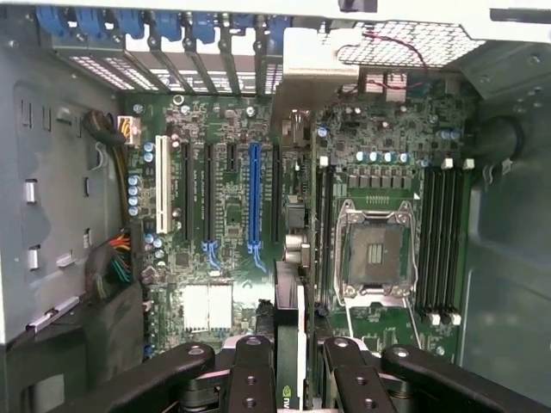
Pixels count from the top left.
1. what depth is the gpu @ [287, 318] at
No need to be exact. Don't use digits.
twelve centimetres
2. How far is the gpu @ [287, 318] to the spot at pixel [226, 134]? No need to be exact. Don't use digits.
twenty-two centimetres
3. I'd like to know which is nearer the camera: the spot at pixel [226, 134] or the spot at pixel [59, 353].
the spot at pixel [59, 353]
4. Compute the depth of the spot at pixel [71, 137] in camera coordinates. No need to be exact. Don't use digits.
twenty-three centimetres
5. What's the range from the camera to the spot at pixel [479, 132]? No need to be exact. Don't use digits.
thirty-one centimetres
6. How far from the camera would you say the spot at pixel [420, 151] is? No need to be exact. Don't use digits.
thirty-two centimetres
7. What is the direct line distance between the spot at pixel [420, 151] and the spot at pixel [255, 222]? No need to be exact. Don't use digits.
seventeen centimetres
